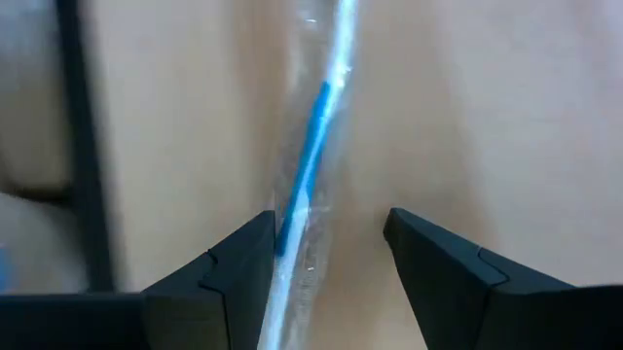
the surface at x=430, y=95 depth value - 9.1cm
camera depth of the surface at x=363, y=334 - 9.4cm
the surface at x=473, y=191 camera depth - 8.9cm
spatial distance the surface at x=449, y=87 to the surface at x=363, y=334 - 7.7cm
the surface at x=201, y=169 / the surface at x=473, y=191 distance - 8.2cm
